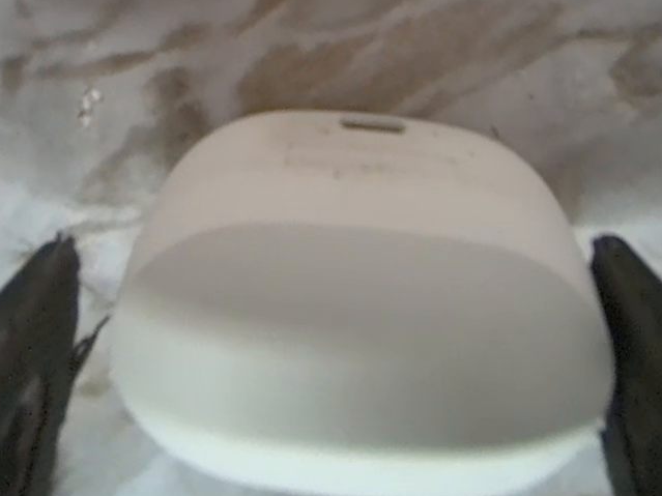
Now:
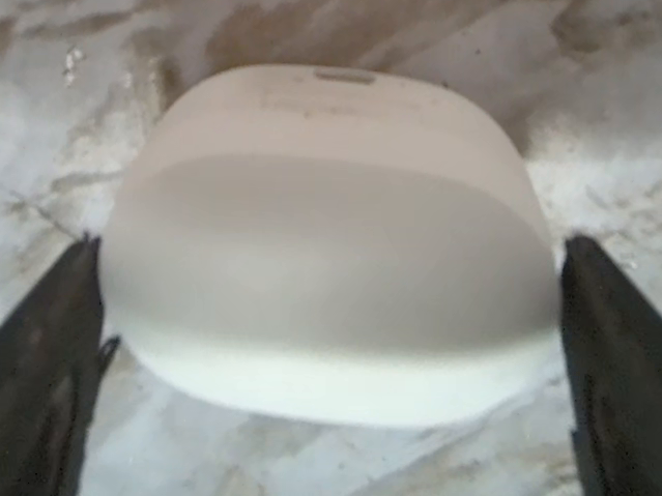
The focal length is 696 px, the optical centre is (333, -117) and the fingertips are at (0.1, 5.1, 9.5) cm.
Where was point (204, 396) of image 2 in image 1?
[220, 473]
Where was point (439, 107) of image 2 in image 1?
[478, 160]
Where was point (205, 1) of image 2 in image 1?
[237, 40]
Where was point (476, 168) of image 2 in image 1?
[518, 230]
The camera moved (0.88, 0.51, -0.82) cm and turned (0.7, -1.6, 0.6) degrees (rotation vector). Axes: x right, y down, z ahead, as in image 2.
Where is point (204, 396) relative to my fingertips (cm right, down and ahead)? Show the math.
Match in image 1: (220, 473)
Lens distortion: small
With the camera's turn undone = (220, 473) rotated by (-0.7, 1.6, -0.6) degrees = (245, 486)
Shift in y = 486 - 396 = 90 px
Pixels from centre = 486 - (-117) = 603 px
Depth = (focal length * move down - pixels from centre * move ahead) / shift = (696 * 0.51 - 603 * (-0.82)) / 90 = (354.96 - (-494.46)) / 90 = 849.42 / 90 = 9.4 cm
Right of the camera ≈ -1.7 cm
Down from the camera ≈ 6.5 cm
From the fingertips = (right, down, depth) - fingertips = (-1.7, 6.5, 9.4) - (0.1, 5.1, 9.5) = (-1.8, 1.4, -0.1) cm
Would the fingertips close on that exact spot? maybe
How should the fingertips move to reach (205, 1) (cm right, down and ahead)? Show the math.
Match in image 1: (237, 40)
Lens distortion: small
With the camera's turn undone = (237, 40) rotated by (-0.7, 1.6, -0.6) degrees = (258, 49)
Shift in x = 258 - 205 = 53 px
Pixels from centre = 258 - 333 = -75 px
Depth = (focal length * move right - pixels from centre * move ahead) / shift = (696 * 0.88 - (-75) * (-0.82)) / 53 = (612.48 - 61.5) / 53 = 550.98 / 53 = 10.4 cm
Right of the camera ≈ -1.9 cm
Down from the camera ≈ 1.6 cm
From the fingertips = (right, down, depth) - fingertips = (-1.9, 1.6, 10.4) - (0.1, 5.1, 9.5) = (-2.0, -3.5, 0.9) cm
Would the fingertips close on that exact spot? no
